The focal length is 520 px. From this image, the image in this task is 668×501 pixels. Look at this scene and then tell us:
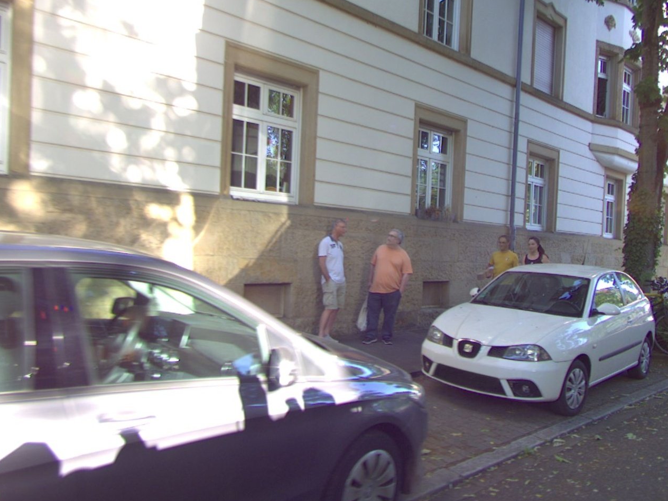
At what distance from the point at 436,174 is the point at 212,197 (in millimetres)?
5096

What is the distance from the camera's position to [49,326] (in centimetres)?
313

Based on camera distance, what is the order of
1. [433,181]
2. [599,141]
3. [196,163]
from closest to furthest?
[196,163], [433,181], [599,141]

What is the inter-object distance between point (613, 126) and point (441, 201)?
6.90 meters

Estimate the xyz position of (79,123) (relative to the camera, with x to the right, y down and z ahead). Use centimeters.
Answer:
(-280, -134, 576)

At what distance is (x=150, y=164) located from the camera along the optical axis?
6.29 m

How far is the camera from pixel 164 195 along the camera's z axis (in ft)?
20.7

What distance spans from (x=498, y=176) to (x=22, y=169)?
29.0 feet

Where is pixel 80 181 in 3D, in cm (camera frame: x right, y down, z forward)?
(-277, -73, 572)

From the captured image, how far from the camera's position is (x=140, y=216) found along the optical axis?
6.16 meters

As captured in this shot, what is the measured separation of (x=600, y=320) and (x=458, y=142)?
5.47 metres

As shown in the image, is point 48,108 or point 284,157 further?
point 284,157

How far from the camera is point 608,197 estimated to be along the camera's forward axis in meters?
14.8

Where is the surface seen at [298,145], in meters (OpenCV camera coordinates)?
(-0.53, -1.52, 7.94)

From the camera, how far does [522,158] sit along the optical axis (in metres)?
11.8

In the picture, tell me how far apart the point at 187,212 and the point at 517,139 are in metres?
7.80

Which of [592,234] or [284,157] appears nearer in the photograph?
[284,157]

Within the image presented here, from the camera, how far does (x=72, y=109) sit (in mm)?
5703

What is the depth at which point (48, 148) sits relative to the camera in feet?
18.2

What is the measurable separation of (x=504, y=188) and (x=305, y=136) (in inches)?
211

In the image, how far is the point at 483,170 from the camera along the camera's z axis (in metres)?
10.8

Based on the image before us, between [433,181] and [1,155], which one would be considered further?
[433,181]

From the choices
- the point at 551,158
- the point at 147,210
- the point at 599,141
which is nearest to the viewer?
the point at 147,210
